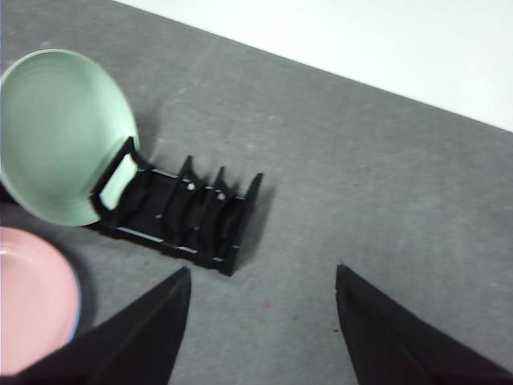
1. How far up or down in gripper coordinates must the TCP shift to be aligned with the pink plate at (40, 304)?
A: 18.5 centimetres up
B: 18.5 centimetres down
B: 18.5 centimetres down
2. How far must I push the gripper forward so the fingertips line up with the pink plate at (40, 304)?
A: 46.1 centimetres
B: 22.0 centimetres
B: 22.0 centimetres
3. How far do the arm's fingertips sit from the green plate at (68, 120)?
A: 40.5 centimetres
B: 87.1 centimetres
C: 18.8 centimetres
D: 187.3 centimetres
A: 40.5 centimetres
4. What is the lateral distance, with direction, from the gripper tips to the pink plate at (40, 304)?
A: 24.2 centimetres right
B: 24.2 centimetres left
B: 24.2 centimetres left
